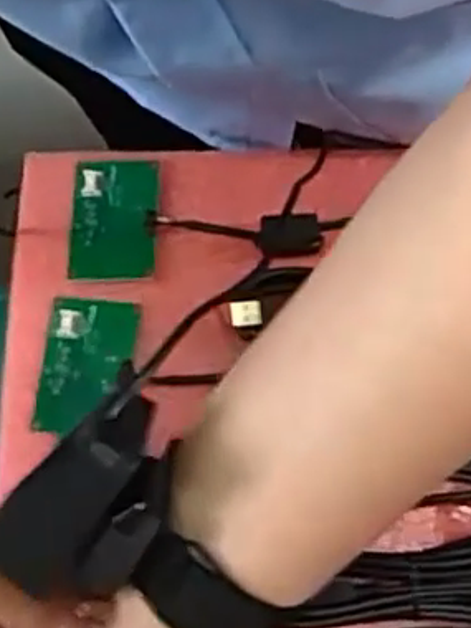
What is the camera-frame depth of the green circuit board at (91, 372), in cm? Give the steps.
Edge pixels: (84, 297), (59, 437)
True size across the view ~ 7.0 cm
Size in the image = sqrt((84 - 59)**2 + (437 - 297)**2) = 142 px
Focal length ~ 980 px
Depth = focal length * true size / size in the image = 980 * 7.0 / 142 = 48.3 cm
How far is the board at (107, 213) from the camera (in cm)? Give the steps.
Edge pixels: (113, 159), (113, 281)
True size across the view ~ 6.4 cm
Size in the image = 281 - 159 = 122 px
Depth = focal length * true size / size in the image = 980 * 6.4 / 122 = 51.4 cm
